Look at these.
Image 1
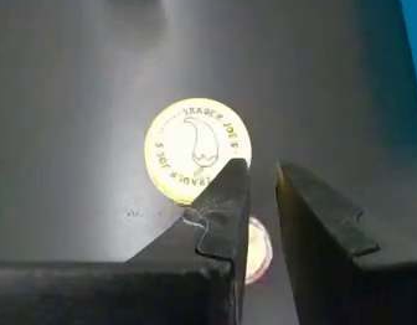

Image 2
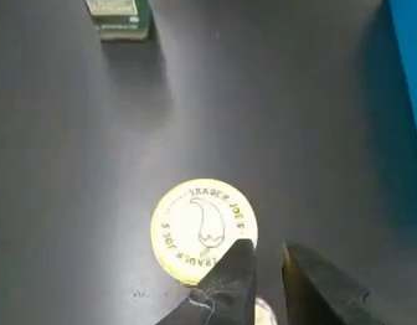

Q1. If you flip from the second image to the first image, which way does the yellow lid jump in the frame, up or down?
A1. up

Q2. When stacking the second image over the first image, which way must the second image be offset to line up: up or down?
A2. up

